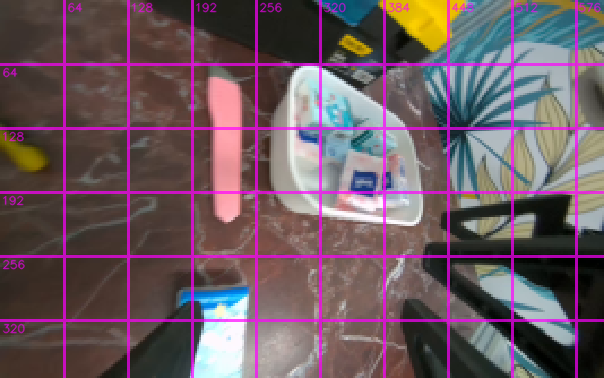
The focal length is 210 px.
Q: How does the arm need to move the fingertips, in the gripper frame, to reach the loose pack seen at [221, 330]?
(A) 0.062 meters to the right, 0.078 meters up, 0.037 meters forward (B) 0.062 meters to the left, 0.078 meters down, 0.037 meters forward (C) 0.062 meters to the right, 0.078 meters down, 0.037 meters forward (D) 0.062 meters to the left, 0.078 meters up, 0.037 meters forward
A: B
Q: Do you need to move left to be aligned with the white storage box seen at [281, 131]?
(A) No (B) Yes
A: B
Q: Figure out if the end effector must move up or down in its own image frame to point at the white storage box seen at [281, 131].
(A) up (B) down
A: A
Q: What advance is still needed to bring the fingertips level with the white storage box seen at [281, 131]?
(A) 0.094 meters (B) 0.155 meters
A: B
